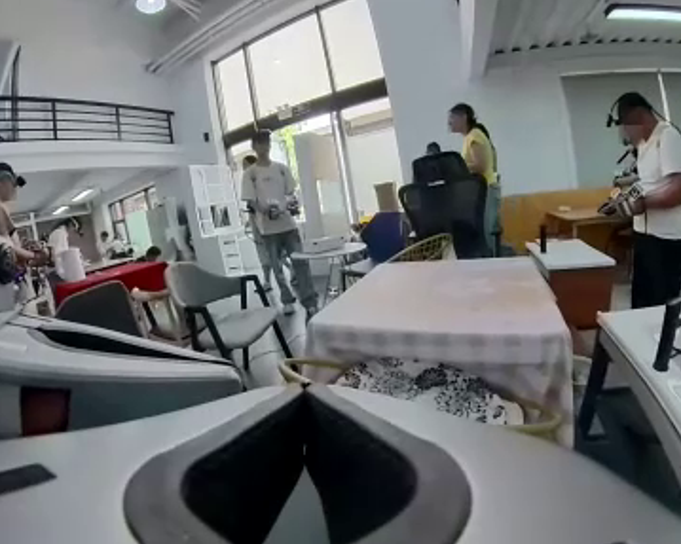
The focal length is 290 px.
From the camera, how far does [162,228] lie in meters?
4.94

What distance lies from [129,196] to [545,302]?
712.4cm

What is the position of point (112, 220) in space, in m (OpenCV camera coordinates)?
(-5.167, -1.092, 5.249)

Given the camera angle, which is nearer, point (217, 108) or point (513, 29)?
point (513, 29)

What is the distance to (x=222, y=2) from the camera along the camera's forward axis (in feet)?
11.64

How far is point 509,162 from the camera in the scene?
3.42 meters

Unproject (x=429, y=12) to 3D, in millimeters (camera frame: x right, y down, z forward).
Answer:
(1374, -3593, 3063)

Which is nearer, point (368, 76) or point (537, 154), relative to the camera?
point (537, 154)

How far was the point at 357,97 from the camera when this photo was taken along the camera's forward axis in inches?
164.74

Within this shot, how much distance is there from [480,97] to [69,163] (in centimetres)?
621.2

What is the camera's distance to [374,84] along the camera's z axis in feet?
13.16

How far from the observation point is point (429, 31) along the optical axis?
3172 mm

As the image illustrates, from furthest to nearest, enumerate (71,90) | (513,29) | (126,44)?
(126,44) → (71,90) → (513,29)

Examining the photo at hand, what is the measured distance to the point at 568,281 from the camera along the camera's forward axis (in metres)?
1.38

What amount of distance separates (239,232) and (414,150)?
10.075ft

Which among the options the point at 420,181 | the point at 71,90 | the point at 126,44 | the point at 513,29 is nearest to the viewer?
the point at 420,181

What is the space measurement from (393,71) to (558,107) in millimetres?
2315

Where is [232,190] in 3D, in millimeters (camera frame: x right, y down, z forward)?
(-1970, -1488, 4846)

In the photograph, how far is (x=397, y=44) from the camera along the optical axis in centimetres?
341.8

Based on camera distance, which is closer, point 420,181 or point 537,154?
point 420,181

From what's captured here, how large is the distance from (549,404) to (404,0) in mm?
4957

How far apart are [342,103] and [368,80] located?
0.58 m

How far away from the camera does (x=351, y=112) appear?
172.11 inches
